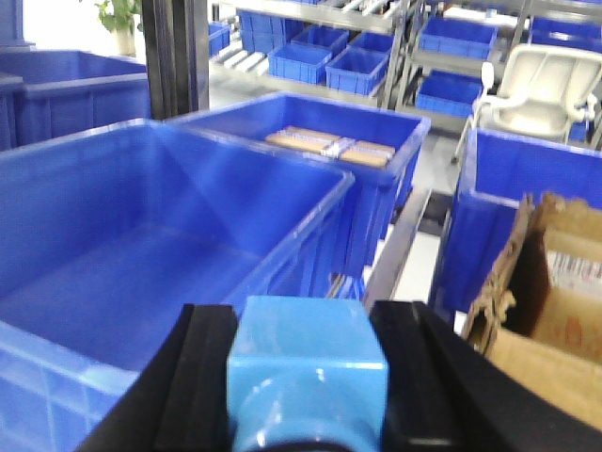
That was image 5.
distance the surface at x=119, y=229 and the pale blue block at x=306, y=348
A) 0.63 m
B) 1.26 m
A)
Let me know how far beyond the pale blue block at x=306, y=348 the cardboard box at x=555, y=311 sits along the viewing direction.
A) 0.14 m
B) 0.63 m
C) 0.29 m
C)
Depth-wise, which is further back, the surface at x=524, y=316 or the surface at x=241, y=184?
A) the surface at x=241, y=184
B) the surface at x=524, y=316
A)
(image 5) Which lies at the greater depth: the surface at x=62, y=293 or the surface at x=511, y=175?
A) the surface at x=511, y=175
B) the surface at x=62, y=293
A)
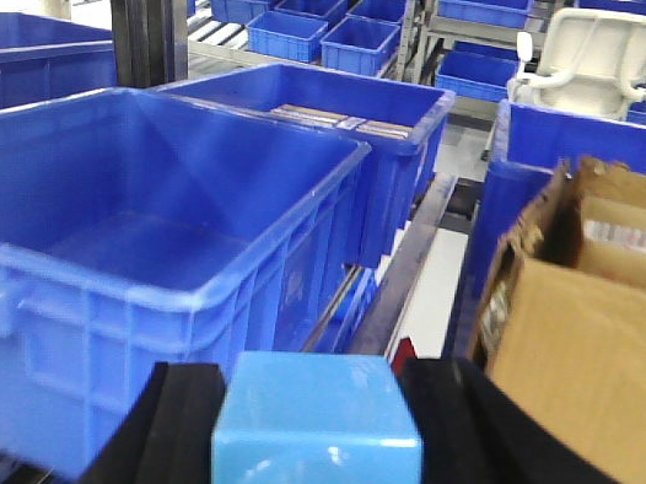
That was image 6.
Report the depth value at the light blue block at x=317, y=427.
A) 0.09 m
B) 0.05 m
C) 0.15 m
A)
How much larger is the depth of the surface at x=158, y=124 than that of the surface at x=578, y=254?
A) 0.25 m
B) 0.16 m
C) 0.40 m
A)
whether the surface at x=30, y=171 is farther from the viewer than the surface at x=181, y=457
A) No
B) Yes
B)
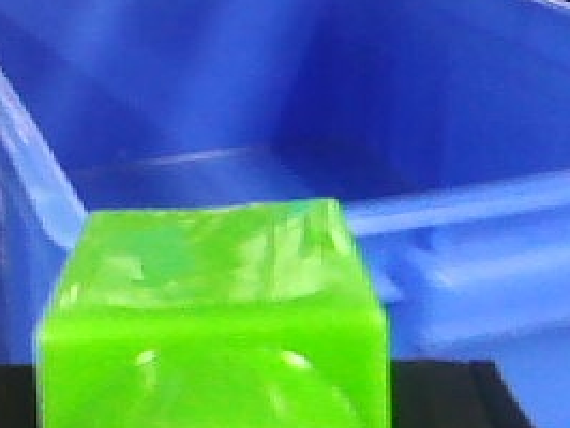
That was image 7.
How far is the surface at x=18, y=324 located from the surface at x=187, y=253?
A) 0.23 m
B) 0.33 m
B)
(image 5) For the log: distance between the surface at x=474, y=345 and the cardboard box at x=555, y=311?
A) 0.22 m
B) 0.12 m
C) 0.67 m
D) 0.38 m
B)
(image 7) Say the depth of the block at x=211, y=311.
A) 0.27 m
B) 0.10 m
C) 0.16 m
B)
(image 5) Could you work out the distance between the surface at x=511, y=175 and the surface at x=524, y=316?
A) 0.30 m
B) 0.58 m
B)
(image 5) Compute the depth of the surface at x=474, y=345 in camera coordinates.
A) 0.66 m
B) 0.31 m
B)
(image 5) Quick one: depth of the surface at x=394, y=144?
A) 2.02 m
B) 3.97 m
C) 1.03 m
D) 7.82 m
C)
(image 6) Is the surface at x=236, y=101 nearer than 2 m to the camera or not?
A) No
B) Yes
B)
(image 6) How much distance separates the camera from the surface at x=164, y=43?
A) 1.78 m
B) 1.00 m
B)
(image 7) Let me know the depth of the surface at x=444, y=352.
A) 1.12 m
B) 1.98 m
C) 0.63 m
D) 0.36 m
D)
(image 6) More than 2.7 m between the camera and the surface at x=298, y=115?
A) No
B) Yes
A)
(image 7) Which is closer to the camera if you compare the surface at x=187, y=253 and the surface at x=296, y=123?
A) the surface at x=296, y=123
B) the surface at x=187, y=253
B)
